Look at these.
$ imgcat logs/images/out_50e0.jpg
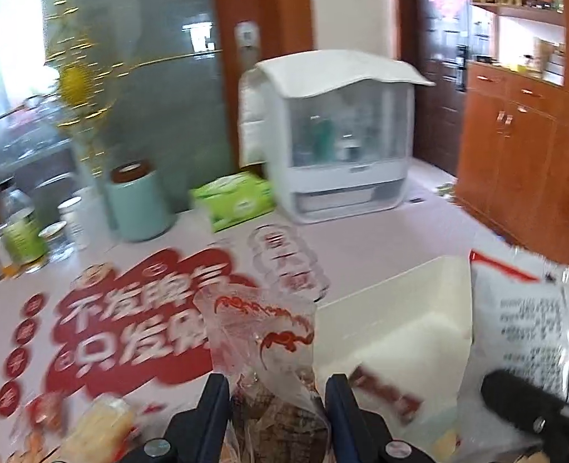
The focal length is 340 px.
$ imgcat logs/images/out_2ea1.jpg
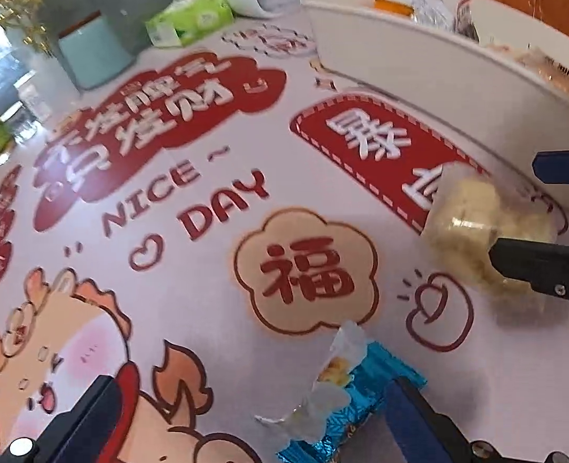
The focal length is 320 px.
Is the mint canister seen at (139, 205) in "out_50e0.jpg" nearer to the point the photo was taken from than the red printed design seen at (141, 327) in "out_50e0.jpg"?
No.
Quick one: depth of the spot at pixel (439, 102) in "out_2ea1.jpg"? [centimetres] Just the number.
23.9
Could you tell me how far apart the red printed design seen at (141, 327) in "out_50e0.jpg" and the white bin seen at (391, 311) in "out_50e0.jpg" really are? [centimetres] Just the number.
32.6
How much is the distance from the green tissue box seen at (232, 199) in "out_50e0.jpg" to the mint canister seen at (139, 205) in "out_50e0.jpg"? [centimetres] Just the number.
17.5
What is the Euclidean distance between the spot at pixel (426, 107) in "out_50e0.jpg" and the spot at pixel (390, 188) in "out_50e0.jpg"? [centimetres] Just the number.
279.2
